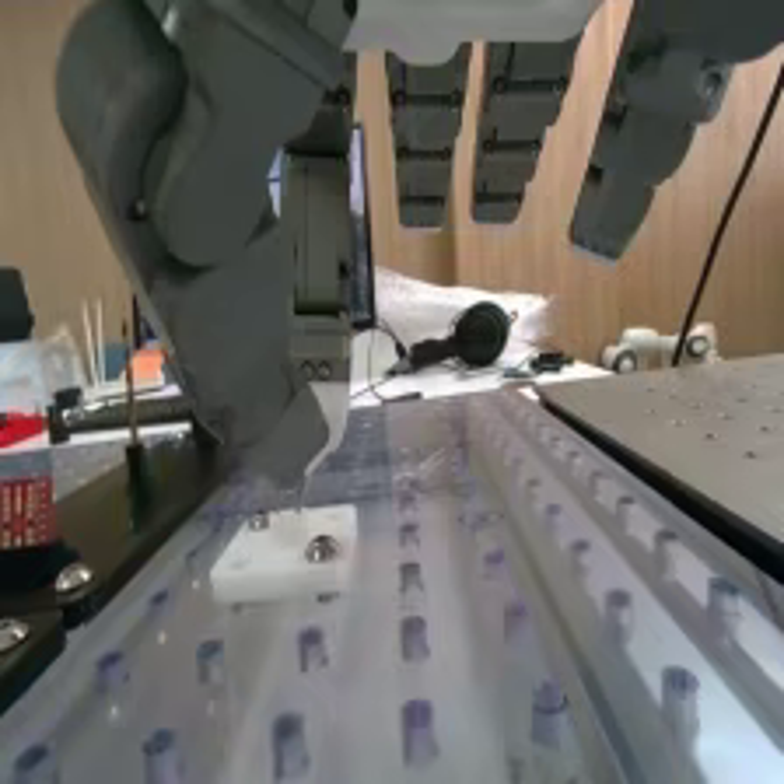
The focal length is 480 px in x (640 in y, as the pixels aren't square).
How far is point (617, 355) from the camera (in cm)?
236.0
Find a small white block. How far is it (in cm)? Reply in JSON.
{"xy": [271, 565], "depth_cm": 13.7}
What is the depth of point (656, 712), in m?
0.09
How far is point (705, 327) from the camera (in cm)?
244.7
